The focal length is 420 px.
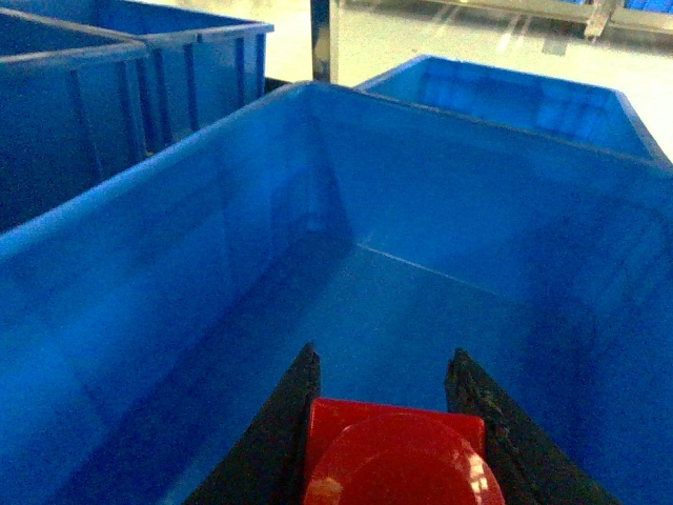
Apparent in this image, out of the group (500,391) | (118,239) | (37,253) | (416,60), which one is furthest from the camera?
(416,60)

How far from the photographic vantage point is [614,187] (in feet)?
1.065

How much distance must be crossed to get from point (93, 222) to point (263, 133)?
0.160 meters

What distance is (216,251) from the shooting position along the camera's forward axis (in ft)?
1.066

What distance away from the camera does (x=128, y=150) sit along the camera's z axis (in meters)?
0.577

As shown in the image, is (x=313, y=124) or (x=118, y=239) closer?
(x=118, y=239)

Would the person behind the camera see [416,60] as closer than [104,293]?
No

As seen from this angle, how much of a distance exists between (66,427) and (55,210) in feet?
0.421

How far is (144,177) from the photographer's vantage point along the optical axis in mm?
236

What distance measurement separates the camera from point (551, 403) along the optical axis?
13.28 inches

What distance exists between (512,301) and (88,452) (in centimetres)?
36.9

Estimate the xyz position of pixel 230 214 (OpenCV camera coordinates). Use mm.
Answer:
(-87, -39, 326)

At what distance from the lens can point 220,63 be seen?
0.731 meters

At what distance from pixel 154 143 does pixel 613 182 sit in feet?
1.965

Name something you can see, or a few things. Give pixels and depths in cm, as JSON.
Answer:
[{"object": "red block", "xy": [395, 457], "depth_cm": 6.5}]

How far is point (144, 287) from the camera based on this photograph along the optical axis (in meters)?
0.262

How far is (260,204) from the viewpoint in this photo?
36.4cm

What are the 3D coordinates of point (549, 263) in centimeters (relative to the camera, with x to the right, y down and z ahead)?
(18.7, 0.0, 38.0)
